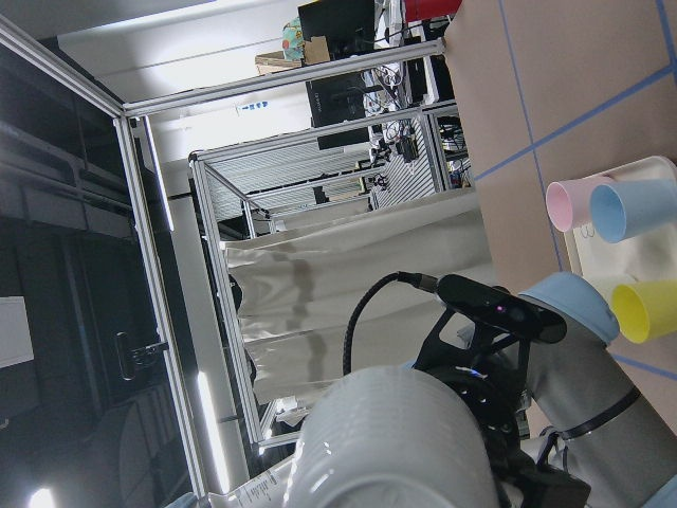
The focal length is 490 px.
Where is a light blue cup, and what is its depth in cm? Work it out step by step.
Pixel: (626, 209)
Edge pixels: (632, 181), (635, 235)
Apparent size = √((635 − 632)² + (235 − 181)²) = 54 px
True size ≈ 6.7 cm
Distance from the camera = focal length × true size ÷ apparent size = 490 × 6.7 ÷ 54 = 60.8 cm
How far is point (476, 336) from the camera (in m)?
0.338
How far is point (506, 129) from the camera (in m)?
1.074
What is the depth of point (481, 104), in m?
1.183
